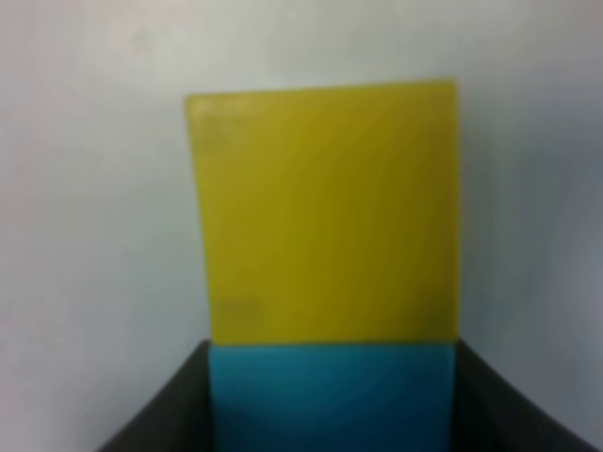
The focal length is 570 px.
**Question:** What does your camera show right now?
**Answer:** I see a yellow block next to a blue one, with my dark gripper fingers on either side of the blue one and a blurry pale grey surface behind.

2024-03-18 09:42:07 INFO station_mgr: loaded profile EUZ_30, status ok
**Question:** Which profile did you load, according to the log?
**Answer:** EUZ_30

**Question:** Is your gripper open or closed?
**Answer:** Closed on an object

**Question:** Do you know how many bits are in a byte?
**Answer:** Eight

**Question:** The surface at column 542, row 73 is how far from the camera? Answer in m. Roughly is fine.
**Answer:** About 0.12m.

**Question:** Which is the closer of the two, the surface at column 411, row 177 or the surface at column 583, row 175?
**Answer:** The surface at column 411, row 177 is closest.

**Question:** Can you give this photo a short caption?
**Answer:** A yellow block and a blue block seen up close between dark gripper fingers.

**Question:** Give me the depth of the plain matte cyan-blue cube at pixel column 332, row 390. Answer in m. Roughly is fine.
**Answer:** 0.10m.

